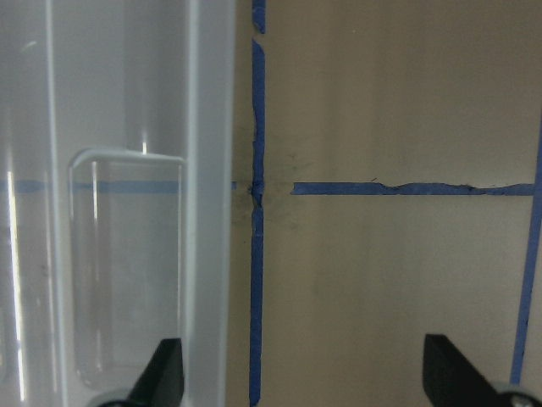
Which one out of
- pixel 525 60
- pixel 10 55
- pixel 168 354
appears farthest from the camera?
pixel 525 60

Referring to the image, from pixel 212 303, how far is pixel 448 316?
0.207 metres

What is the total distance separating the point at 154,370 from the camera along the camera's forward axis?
0.121 metres

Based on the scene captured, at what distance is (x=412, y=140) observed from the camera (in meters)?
0.320

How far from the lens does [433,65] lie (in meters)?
0.311

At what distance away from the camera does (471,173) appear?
0.327m

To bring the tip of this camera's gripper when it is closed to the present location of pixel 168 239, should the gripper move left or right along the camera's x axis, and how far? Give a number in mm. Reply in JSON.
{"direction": "left", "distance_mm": 99}

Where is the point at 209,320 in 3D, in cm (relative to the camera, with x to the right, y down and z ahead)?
(-5.7, 10.1, 33.3)

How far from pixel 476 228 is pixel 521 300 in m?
0.082

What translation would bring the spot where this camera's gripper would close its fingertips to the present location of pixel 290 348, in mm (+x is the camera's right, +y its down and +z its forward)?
(2, 68, 182)

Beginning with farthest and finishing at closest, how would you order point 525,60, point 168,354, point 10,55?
point 525,60
point 10,55
point 168,354

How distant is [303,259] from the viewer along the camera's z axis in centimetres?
33.0

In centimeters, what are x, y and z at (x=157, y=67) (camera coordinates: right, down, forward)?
(-9.1, -10.2, 30.0)

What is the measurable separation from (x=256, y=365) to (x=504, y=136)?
28.7 centimetres

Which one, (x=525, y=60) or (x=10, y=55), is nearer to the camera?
(x=10, y=55)

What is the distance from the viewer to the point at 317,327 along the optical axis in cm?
34.0

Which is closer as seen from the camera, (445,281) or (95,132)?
(95,132)

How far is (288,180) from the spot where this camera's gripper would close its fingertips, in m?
0.177

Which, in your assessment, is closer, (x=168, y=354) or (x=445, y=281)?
(x=168, y=354)

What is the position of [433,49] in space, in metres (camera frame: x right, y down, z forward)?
(0.124, -0.120, 0.309)

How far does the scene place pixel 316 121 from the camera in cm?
31.3

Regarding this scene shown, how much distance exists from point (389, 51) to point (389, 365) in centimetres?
26.9

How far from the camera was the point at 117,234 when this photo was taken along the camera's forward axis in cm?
31.8

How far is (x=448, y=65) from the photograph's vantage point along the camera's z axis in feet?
1.024

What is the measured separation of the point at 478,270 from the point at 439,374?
0.241m

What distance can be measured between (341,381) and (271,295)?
0.103 metres

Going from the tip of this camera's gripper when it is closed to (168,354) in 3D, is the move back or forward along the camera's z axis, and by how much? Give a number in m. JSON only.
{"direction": "back", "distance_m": 0.029}
